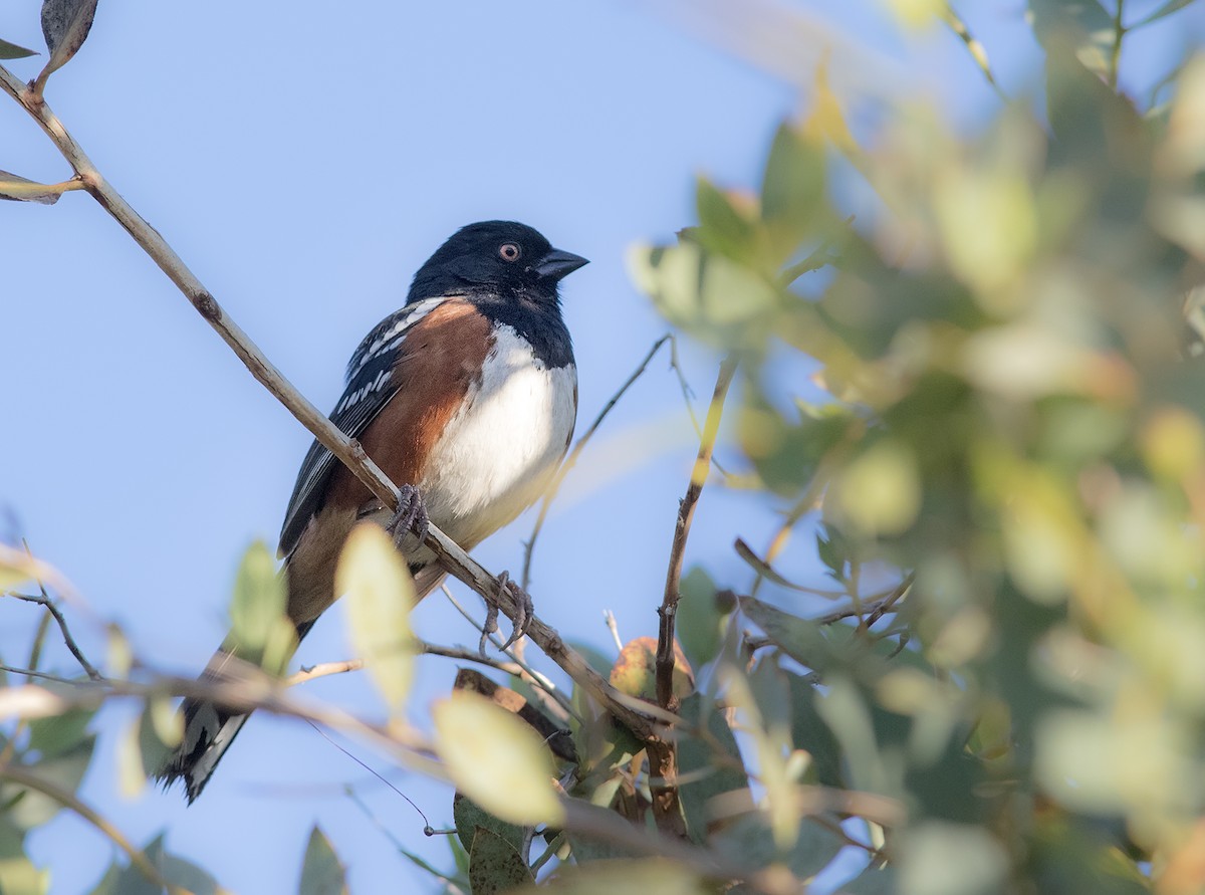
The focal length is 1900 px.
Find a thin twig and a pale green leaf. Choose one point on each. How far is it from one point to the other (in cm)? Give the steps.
Thin twig: pixel (686, 530), depth ~ 54.8 cm
Pale green leaf: pixel (379, 610), depth ~ 39.9 cm
Offset in the image plane ~ 7.2 cm
Depth offset = 54.8 - 39.9 = 14.9 cm
Distance = sqrt(offset in the image plane**2 + depth offset**2) = sqrt(7.2**2 + 14.9**2) = 16.5 cm
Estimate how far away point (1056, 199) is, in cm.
36.8
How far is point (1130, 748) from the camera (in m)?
0.367
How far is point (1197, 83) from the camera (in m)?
0.378
